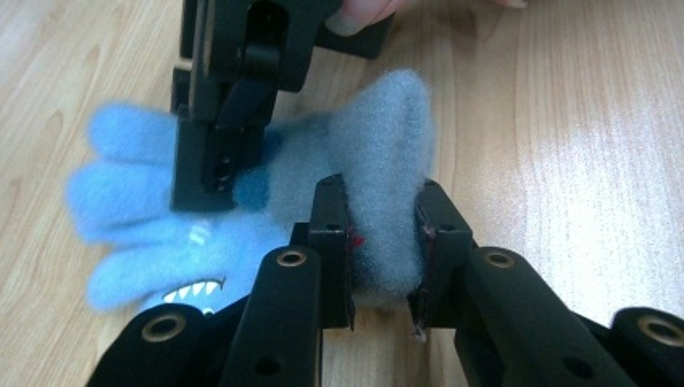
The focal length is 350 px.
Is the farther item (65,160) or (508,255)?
(65,160)

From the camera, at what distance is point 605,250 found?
9.9 centimetres

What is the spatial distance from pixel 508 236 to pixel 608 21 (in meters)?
0.094

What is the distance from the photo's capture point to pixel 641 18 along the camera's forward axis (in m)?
0.127

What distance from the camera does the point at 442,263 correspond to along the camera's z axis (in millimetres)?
74

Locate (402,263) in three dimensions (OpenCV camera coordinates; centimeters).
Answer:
(1.4, 1.6, 7.9)

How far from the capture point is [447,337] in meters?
0.100

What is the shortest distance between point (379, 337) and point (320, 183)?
5.0 centimetres

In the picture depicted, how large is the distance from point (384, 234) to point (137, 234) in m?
0.079

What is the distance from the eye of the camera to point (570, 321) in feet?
0.175

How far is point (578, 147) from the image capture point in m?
0.114

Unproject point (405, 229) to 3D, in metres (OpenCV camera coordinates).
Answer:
(0.015, 0.008, 0.083)

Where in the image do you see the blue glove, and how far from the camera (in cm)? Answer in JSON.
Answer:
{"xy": [244, 200], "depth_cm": 10.7}

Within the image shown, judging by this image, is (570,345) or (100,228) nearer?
(570,345)

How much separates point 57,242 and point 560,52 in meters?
0.223

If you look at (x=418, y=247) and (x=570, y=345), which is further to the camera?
(x=418, y=247)

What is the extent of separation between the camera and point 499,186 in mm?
115

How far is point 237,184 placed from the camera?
10.4 cm
